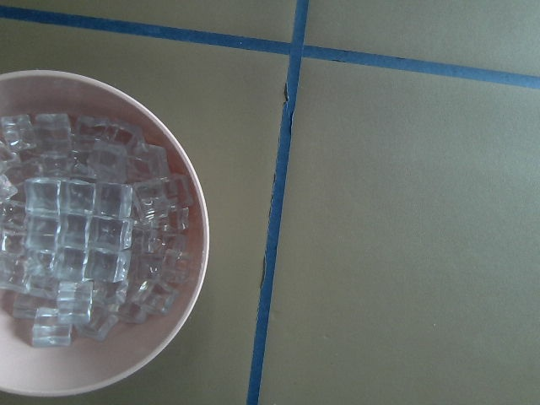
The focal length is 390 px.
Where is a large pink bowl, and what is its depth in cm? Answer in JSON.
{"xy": [90, 364], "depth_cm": 26.8}
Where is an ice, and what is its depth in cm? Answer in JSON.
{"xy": [49, 333], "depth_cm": 28.1}
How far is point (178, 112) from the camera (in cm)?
33.1
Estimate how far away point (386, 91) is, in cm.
33.4
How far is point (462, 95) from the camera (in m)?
0.34
